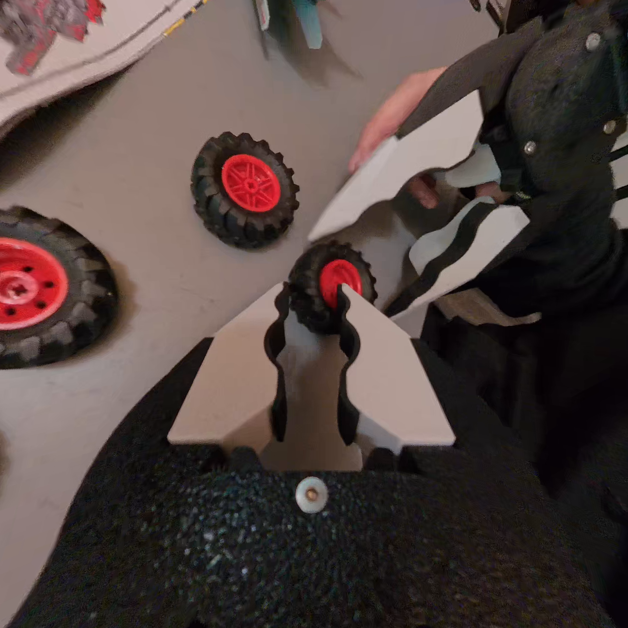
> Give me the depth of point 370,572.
About 4.1 centimetres from the camera.
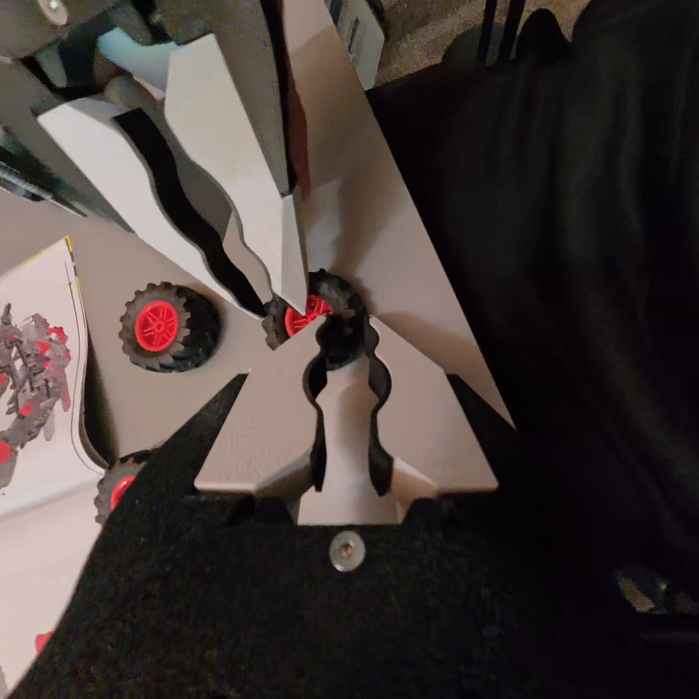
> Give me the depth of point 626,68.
About 14.4 centimetres from the camera.
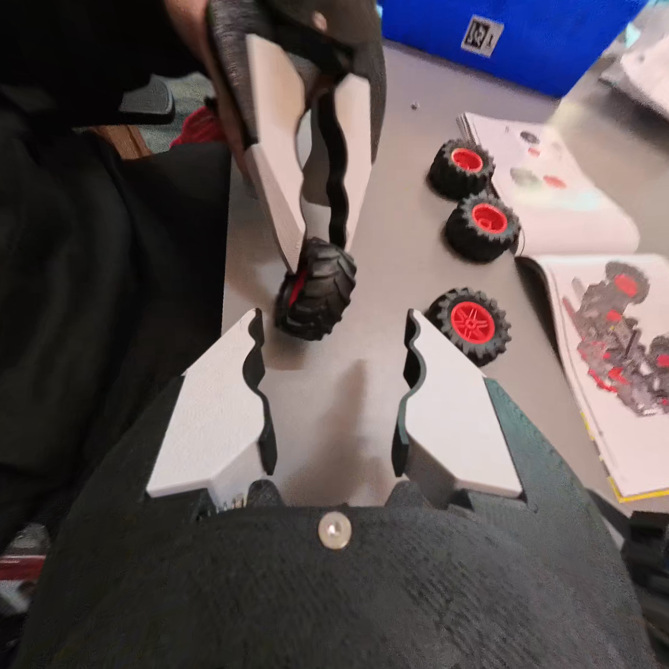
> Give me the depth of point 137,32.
About 19.6 centimetres from the camera.
